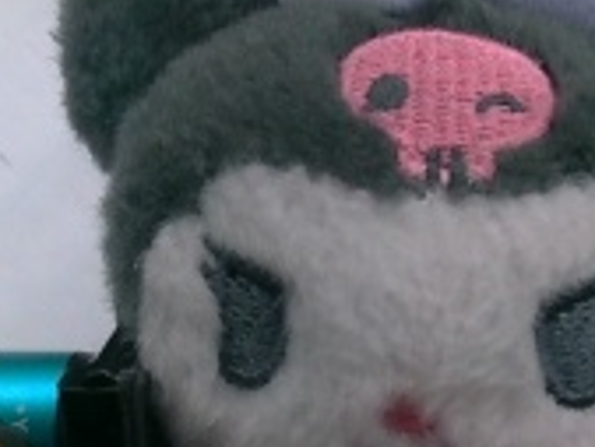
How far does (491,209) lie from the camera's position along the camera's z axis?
2.58 inches

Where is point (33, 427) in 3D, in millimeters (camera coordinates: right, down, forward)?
(-27, 21, 78)

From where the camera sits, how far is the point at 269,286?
0.07 metres

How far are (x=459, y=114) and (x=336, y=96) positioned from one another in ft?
0.04

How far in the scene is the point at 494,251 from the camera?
0.07m

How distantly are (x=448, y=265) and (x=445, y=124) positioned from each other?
13 millimetres

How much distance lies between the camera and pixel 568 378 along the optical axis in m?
0.07

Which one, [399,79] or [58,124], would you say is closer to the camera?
[399,79]

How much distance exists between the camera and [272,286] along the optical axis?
0.221ft

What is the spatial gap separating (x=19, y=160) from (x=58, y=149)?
11mm

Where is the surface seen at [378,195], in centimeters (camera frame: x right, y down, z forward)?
(0.7, -0.2, 6.6)

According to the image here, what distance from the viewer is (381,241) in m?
0.07

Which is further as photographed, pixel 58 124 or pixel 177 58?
pixel 58 124

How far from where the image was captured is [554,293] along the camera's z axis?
66 millimetres

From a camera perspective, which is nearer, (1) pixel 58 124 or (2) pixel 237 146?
(2) pixel 237 146

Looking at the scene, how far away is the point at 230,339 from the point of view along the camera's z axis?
6.9cm

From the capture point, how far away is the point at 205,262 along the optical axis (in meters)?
0.07

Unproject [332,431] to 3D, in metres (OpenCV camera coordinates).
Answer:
(0.003, 0.018, 0.067)
